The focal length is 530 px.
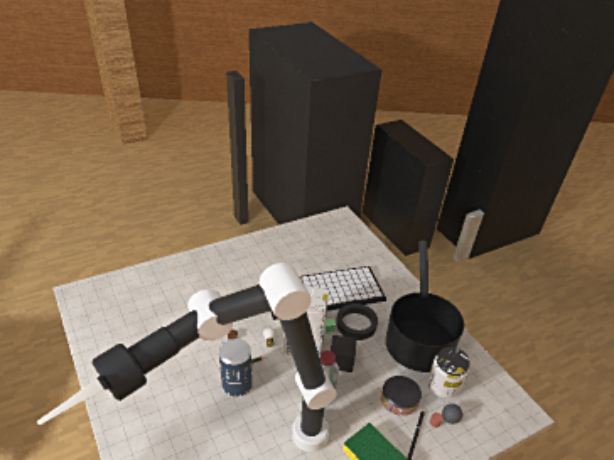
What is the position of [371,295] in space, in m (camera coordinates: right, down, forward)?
(0.169, 0.173, 1.350)

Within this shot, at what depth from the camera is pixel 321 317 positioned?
111.1 cm

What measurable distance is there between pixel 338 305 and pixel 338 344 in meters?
0.169

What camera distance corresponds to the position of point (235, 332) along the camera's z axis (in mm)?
1226

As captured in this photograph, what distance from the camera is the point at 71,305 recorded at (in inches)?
50.91

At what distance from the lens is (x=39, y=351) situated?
6.604 ft

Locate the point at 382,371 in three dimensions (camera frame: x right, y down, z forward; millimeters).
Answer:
(173, 327, 1179)

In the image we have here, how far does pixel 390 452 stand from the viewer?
3.237 ft

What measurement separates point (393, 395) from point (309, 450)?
0.709 ft

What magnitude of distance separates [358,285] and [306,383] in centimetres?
52.0

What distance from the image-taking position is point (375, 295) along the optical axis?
1355 millimetres

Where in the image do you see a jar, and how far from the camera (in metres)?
[449, 373], 1.076 metres

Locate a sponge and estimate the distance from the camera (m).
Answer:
[375, 457], 0.977 m

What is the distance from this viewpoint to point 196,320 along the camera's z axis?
31.62 inches

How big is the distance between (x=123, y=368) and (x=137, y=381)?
29mm

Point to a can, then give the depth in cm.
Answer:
(235,368), 104.1 cm

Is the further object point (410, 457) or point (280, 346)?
point (280, 346)

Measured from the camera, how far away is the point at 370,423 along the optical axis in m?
1.035
